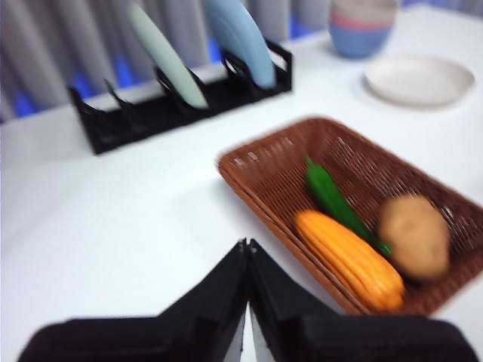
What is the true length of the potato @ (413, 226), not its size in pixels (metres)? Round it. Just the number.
0.09
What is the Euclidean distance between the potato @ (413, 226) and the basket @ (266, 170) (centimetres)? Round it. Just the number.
22
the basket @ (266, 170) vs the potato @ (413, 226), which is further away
basket
